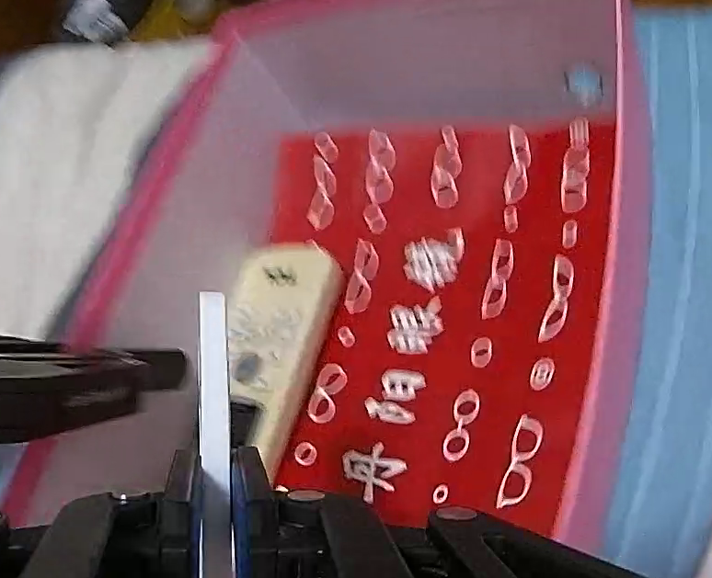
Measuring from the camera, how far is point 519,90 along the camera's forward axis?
12.42 inches

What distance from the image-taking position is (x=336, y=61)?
0.34 metres

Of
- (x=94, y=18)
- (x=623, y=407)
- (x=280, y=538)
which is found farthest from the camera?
(x=94, y=18)

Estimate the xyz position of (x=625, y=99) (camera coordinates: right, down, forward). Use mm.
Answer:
(89, -60, 204)

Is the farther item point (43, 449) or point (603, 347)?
point (43, 449)

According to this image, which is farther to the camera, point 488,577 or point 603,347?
point 603,347

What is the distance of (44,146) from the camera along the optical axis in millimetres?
553

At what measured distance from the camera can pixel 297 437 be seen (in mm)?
308

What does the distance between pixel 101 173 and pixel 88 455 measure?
28.8 centimetres

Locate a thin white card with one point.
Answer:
(213, 374)

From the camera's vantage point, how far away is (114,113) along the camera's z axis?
1.755 feet

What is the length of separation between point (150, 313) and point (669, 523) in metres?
0.24

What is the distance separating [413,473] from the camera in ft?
0.88

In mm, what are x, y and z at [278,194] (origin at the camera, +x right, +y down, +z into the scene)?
(-42, -52, 373)

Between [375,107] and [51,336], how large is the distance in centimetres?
25.5

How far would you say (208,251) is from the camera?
33.5 cm

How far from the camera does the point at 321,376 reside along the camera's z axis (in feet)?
1.04

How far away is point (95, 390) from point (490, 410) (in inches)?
5.81
